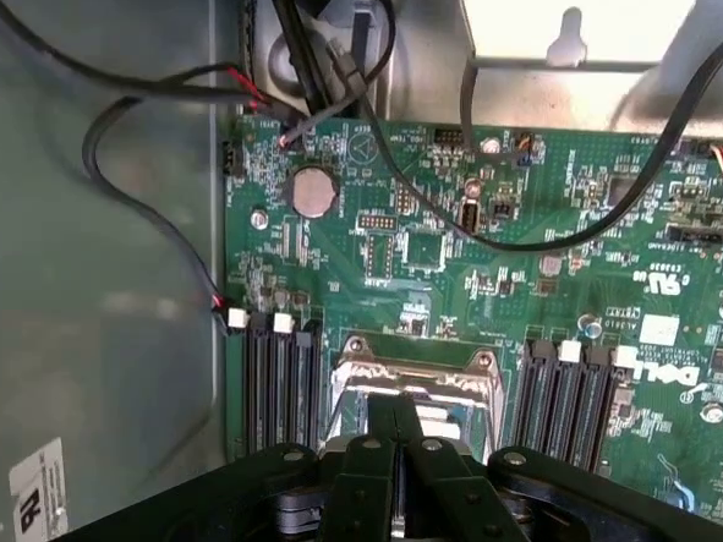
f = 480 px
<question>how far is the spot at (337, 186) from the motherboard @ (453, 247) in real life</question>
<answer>2.2 inches.</answer>
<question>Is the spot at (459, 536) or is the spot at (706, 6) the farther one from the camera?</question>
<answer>The spot at (706, 6).</answer>
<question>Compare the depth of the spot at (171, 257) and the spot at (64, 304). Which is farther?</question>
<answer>The spot at (171, 257).</answer>
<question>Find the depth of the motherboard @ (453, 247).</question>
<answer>8.0 inches.</answer>
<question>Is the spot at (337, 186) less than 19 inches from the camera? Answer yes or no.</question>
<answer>Yes.</answer>
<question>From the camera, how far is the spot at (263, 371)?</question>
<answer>8.9 inches.</answer>
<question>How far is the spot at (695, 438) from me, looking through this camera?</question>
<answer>8.0 inches.</answer>
